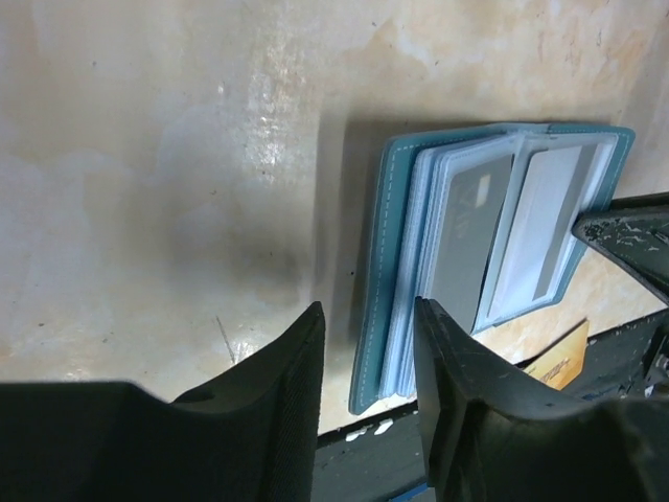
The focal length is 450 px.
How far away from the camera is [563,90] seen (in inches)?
7.27

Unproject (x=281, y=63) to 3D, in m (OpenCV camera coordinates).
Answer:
(-0.014, -0.050, 0.122)

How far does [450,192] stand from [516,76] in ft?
0.191

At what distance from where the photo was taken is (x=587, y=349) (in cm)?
31.5

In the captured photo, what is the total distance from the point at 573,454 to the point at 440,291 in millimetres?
132

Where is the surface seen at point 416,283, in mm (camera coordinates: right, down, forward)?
(30, 12, 164)

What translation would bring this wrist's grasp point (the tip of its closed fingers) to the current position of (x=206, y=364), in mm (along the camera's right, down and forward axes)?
(-55, 17, 1)

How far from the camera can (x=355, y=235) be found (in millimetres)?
160

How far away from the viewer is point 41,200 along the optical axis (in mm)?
108

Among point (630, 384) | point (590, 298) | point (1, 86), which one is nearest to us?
point (1, 86)

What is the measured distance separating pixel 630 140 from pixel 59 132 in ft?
0.752

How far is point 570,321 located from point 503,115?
173 millimetres

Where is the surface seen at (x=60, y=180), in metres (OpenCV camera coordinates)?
(-0.062, -0.016, 0.108)

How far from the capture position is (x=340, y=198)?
0.491 feet

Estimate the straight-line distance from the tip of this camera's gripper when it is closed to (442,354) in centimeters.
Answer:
4.9

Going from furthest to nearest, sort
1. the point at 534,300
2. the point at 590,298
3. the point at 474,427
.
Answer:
the point at 590,298 → the point at 534,300 → the point at 474,427

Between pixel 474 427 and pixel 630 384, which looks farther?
pixel 630 384

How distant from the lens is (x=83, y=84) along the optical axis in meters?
0.103

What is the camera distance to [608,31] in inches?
7.26

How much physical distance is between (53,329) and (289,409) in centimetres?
7.5

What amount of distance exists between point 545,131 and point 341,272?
102mm

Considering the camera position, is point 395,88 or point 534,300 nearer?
point 395,88

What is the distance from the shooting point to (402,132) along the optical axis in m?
0.151

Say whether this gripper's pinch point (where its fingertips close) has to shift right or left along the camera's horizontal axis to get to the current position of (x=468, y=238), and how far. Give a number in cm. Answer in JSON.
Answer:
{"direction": "right", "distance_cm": 3.9}

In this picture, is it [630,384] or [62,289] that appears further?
[630,384]

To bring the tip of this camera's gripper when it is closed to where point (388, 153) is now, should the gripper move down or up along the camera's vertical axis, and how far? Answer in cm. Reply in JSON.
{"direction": "up", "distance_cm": 5.0}

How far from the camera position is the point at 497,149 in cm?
16.0
